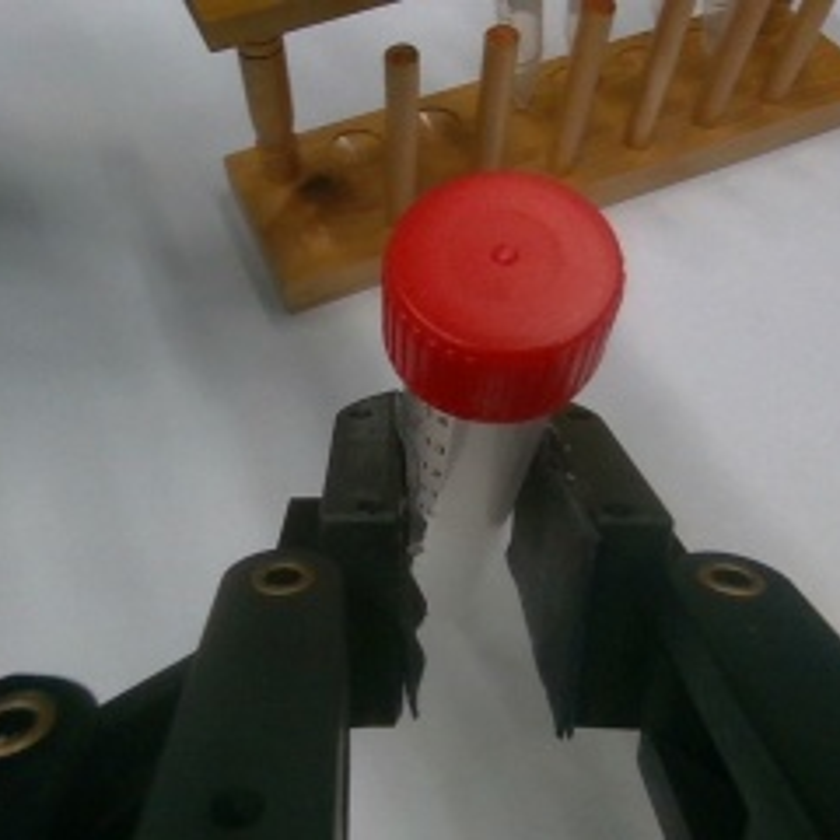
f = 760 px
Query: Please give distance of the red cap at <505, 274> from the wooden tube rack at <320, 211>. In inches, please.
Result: Estimated: 8.5 inches.
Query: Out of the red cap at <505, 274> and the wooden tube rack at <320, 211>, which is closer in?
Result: It's the red cap.
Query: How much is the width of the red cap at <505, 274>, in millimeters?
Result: 16 millimeters
